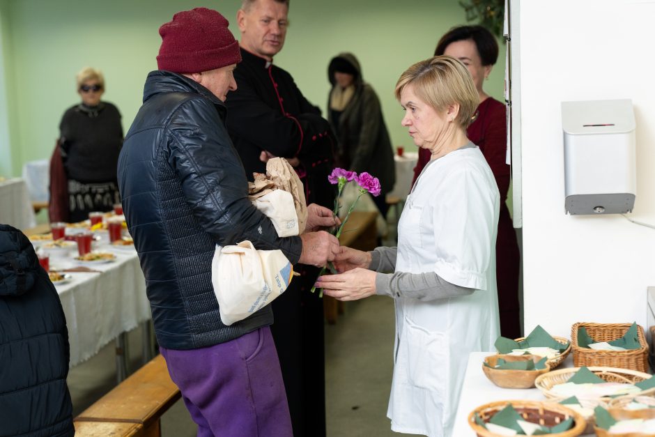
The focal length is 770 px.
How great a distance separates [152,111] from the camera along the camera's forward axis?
1989mm

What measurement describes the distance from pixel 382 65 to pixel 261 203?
9188 mm

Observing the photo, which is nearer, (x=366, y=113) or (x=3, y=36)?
(x=366, y=113)

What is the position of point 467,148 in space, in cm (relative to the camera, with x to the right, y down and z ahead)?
(39, -20, 217)

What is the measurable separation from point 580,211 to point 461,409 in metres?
0.64

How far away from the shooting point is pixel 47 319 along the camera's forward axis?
228cm

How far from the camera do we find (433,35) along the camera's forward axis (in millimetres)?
10828

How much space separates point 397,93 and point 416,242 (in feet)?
1.43

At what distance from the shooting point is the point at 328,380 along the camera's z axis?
472cm

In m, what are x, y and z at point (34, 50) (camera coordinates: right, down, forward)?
(-4.28, -2.46, 11.32)

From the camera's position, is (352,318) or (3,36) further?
(3,36)

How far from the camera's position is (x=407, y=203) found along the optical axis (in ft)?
7.34

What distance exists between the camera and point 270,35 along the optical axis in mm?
3018

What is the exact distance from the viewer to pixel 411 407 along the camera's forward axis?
2225 millimetres

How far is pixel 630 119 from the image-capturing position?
185 cm

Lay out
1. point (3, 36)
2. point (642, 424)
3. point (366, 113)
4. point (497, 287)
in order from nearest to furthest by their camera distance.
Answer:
point (642, 424) < point (497, 287) < point (366, 113) < point (3, 36)

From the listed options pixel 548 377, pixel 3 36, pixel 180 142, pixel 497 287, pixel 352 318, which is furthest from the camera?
pixel 3 36

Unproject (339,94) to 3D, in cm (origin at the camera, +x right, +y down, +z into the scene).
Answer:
(12, -119, 745)

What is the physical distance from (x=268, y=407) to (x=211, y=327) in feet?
0.97

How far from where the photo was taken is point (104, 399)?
3.16 meters

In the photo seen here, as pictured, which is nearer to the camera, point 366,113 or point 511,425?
point 511,425

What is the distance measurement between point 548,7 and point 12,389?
1.80 metres

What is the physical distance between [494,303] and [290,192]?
68cm
